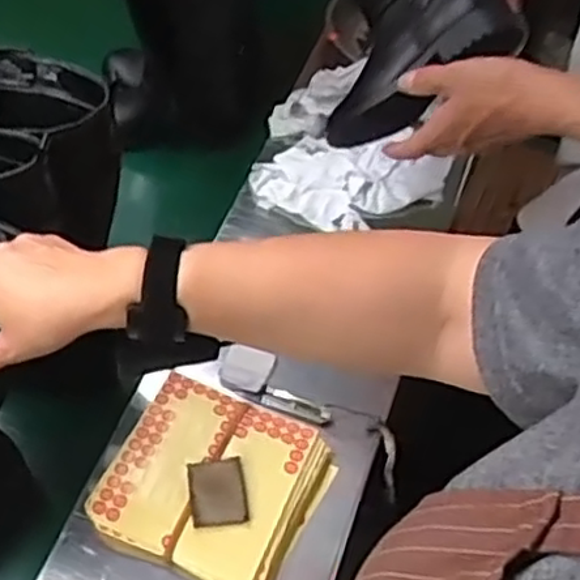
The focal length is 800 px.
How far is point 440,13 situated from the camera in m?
0.815

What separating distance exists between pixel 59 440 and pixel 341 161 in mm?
495

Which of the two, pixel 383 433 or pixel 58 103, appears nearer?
pixel 58 103

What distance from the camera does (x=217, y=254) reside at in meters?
0.483

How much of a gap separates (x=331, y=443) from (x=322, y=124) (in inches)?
17.38

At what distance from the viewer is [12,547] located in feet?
2.398

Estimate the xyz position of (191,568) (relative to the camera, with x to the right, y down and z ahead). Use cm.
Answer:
(-8.8, 24.7, 69.5)

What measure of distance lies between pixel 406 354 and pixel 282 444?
310 mm

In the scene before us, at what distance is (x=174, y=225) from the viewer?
109.2 centimetres

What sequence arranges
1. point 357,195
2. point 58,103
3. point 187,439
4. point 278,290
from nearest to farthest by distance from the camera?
point 278,290
point 58,103
point 187,439
point 357,195

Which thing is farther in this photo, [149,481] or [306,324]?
[149,481]

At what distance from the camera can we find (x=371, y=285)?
1.549 ft

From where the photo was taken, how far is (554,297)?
39.8 centimetres

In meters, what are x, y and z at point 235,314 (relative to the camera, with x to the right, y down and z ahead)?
(-0.034, 0.015, 0.484)

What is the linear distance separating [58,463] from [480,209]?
845 millimetres

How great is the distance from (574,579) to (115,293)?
11.62 inches

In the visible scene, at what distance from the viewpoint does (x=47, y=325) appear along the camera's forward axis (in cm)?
48.5

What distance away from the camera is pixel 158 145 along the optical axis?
1.016 m

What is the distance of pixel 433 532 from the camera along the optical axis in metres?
0.316

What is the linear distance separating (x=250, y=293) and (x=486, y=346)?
0.438 feet

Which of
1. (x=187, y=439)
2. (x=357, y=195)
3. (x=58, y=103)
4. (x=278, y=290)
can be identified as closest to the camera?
(x=278, y=290)

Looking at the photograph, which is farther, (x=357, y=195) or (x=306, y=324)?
(x=357, y=195)

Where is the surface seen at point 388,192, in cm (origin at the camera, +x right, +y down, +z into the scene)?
(11.4, -11.7, 102.0)
